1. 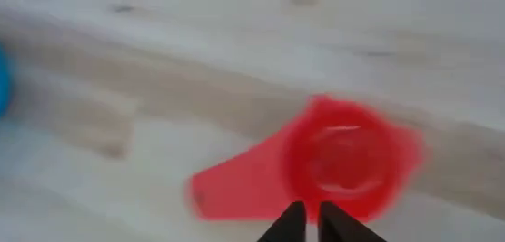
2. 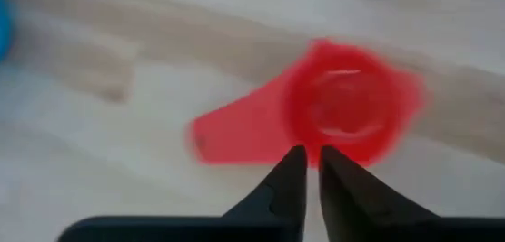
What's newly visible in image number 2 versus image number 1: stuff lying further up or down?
down

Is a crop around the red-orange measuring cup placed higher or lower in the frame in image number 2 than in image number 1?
higher

